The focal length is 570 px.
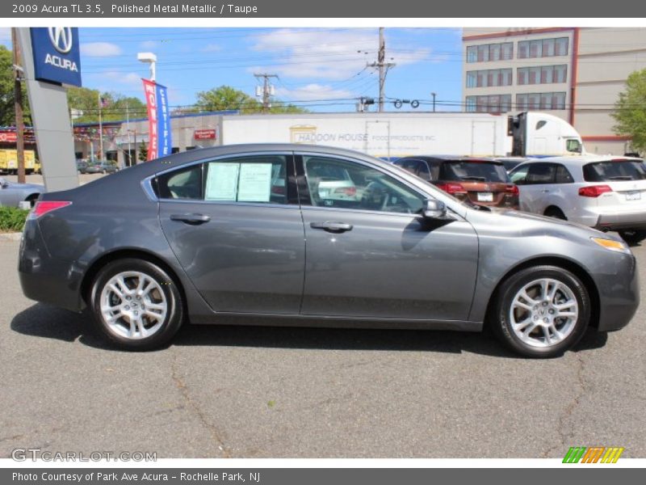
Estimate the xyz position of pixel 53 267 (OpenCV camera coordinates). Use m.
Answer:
(-2.12, 0.20, 4.46)

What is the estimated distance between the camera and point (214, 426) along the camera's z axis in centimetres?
330

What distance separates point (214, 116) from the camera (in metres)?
51.8

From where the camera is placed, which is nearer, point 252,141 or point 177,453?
point 177,453

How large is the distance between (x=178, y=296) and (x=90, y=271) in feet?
2.43

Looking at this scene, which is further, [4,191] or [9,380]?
[4,191]

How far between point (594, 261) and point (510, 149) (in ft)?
73.9

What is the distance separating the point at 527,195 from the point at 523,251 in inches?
274

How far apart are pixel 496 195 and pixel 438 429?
22.8 feet

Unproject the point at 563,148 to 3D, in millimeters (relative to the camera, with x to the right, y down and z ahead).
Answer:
(10513, -4117, 24828)

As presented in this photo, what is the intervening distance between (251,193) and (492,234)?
1.87 meters

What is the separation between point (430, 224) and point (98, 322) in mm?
2685

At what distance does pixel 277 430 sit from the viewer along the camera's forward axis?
327 cm

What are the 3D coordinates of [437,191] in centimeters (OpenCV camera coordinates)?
(89, -40, 442)

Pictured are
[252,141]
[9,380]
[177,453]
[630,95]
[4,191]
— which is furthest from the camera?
[630,95]

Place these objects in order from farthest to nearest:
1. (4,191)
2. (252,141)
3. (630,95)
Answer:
(630,95) > (252,141) > (4,191)

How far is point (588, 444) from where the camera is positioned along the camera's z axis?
3.15m

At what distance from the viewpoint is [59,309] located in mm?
5547

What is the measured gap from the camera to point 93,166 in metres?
59.8

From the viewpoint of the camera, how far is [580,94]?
248 ft

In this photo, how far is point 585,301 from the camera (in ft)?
14.1

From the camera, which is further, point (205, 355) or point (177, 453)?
point (205, 355)

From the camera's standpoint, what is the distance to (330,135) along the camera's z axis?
964 inches
